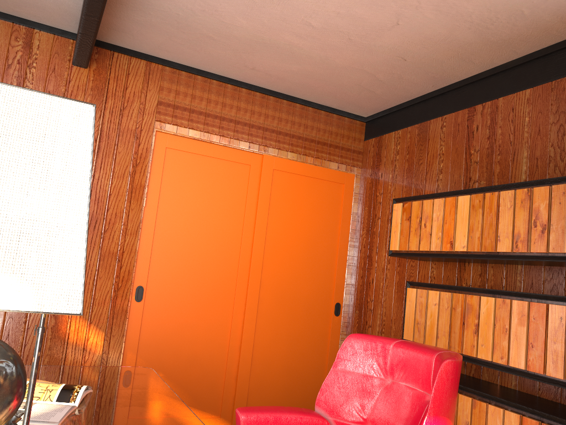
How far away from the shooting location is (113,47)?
3.33m

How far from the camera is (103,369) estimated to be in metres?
2.29

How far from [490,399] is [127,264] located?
91.5 inches

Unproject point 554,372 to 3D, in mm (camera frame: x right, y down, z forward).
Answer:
(1173, 692, 2121)

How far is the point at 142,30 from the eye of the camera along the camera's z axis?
122 inches

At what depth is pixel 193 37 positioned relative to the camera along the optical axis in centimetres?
311

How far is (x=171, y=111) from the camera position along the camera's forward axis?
351 cm

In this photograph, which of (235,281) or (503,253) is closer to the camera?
(503,253)

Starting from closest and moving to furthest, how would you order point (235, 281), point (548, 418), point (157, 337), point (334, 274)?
point (548, 418), point (157, 337), point (235, 281), point (334, 274)

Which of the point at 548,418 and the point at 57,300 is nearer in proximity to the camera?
the point at 57,300

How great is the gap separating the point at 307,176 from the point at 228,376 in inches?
65.6

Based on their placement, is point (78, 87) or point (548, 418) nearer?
point (548, 418)

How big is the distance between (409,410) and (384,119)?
2.70 metres

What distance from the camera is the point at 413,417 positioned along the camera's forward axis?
178 cm

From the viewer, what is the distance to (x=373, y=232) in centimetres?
394

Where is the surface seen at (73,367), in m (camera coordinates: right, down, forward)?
(-0.96, 0.71, 2.26)

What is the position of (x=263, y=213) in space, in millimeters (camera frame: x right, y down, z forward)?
(-148, 11, 3802)

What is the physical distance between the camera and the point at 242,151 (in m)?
3.78

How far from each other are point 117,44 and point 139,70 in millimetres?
212

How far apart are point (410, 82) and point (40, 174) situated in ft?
10.4

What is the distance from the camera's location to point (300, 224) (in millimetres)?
3953

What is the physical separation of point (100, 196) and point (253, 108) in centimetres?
133

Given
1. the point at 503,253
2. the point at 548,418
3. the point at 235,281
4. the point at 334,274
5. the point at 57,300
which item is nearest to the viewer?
the point at 57,300
